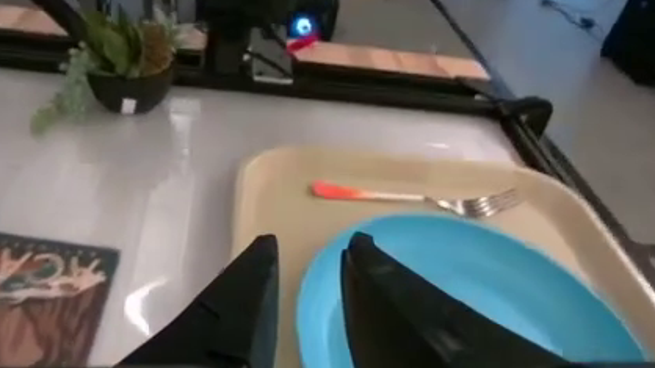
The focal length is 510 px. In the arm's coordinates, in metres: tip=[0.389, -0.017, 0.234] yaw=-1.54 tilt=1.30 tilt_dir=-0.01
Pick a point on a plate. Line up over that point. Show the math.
Plate: pixel (478, 263)
Where the gripper would land: below the picture
Offset right in the picture ≈ 0.193 m
Offset up in the picture ≈ 0.229 m
Picture right, in the arm's axes = (cos(yaw), sin(yaw)) = (cos(-1.54), sin(-1.54)) = (0.031, -1.000)
Picture up, in the arm's axes = (-sin(yaw), cos(yaw)) = (1.000, 0.031)
Move = offset right × picture right + offset up × picture up = 0.193 × (0.031, -1.000) + 0.229 × (1.000, 0.031) = (0.235, -0.186) m
Goal = tip + move = (0.389, -0.017) + (0.235, -0.186) = (0.624, -0.203) m
Length of the move = √(0.235² + (-0.186)²) = 0.300 m
Lined up already (within 0.02 m)? 0.300 ≥ 0.02, so no
